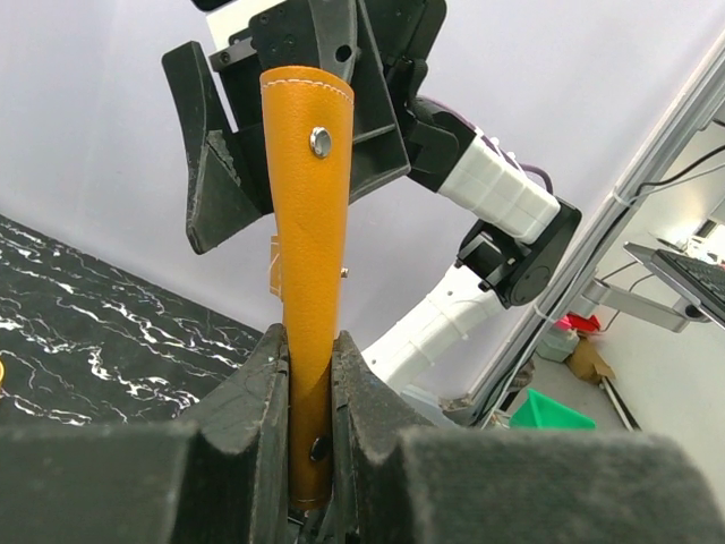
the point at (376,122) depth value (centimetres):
24
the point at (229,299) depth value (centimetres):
87
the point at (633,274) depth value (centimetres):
85
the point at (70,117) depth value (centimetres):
78
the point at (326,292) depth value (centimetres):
12
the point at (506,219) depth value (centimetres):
50
